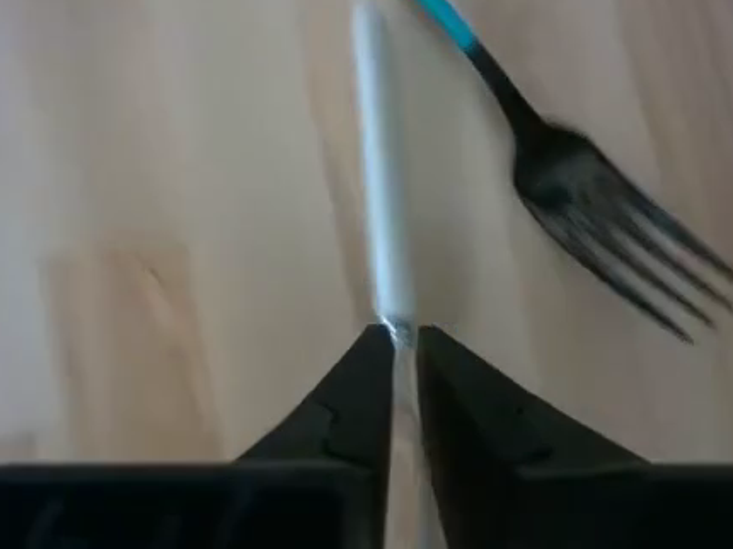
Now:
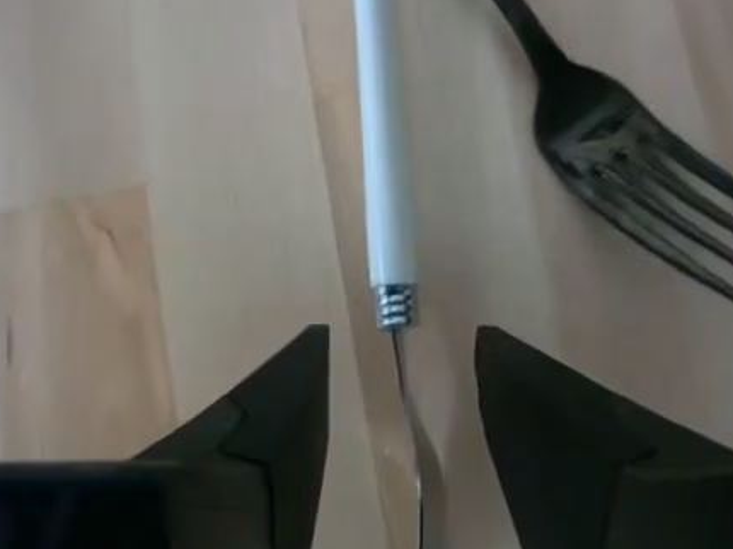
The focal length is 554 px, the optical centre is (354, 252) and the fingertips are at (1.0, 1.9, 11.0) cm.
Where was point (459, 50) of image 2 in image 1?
[446, 102]
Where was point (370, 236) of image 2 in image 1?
[375, 274]
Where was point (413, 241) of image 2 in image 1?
[413, 284]
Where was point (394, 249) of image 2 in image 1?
[398, 291]
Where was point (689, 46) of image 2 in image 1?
[643, 103]
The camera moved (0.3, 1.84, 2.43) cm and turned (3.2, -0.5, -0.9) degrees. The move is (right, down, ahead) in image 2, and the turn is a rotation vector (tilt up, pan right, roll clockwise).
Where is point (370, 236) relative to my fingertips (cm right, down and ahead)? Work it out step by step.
Match in image 1: (375, 274)
Lens distortion: small
With the camera's turn undone = (375, 274) rotated by (-3.2, 0.5, 0.9) degrees = (379, 305)
Shift in y = 305 - 236 = 69 px
Pixels from centre = 305 - 252 = 53 px
Depth = (focal length * move down - pixels from centre * move ahead) / shift = (554 * 1.84 - 53 * 2.43) / 69 = (1019.36 - 128.79) / 69 = 890.57 / 69 = 12.9 cm
Right of the camera = (x - centre x) * depth / focal length = (370 - 354) * 12.9 / 554 = 0.4 cm
Down from the camera = (y - centre y) * depth / focal length = (236 - 252) * 12.9 / 554 = -0.4 cm
From the fingertips = (right, down, depth) - fingertips = (0.4, -0.4, 12.9) - (1.0, 1.9, 11.0) = (-0.6, -2.3, 1.9) cm
Is that point where the fingertips would close? no
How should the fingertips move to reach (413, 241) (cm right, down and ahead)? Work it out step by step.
Match in image 1: (413, 284)
Lens distortion: small
With the camera's turn undone = (413, 284) rotated by (-3.2, 0.5, 0.9) degrees = (417, 316)
Shift in y = 316 - 241 = 75 px
Pixels from centre = 316 - 252 = 64 px
Depth = (focal length * move down - pixels from centre * move ahead) / shift = (554 * 1.84 - 64 * 2.43) / 75 = (1019.36 - 155.52) / 75 = 863.84 / 75 = 11.5 cm
Right of the camera = (x - centre x) * depth / focal length = (413 - 354) * 11.5 / 554 = 1.2 cm
Down from the camera = (y - centre y) * depth / focal length = (241 - 252) * 11.5 / 554 = -0.2 cm
From the fingertips = (right, down, depth) - fingertips = (1.2, -0.2, 11.5) - (1.0, 1.9, 11.0) = (0.2, -2.1, 0.5) cm
Is that point where the fingertips would close? no
